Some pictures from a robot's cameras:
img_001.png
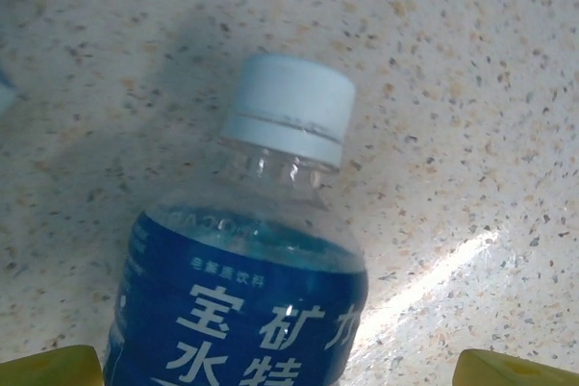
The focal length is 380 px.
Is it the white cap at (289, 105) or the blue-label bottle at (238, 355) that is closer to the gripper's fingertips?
blue-label bottle
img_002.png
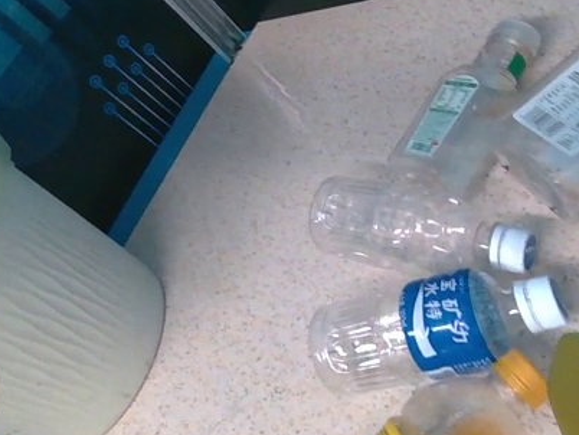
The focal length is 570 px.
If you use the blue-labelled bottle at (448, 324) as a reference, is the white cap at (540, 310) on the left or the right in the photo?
right
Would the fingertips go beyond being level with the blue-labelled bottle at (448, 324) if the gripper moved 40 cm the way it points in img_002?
yes
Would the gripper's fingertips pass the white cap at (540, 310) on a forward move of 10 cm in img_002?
no
